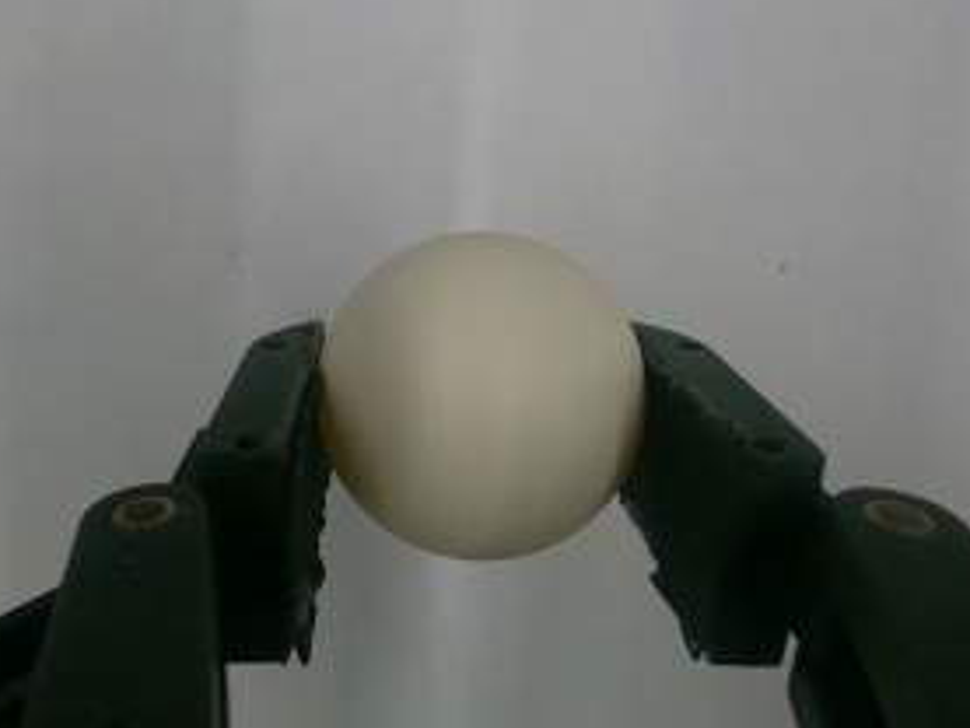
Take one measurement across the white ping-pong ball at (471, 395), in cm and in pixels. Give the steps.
True size ≈ 3.4 cm
Opposite edges: (323, 395), (642, 395)
Size in pixels = 642 − 323 = 319 px
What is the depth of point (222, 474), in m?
0.07
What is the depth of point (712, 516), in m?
0.07
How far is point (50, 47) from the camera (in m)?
0.18
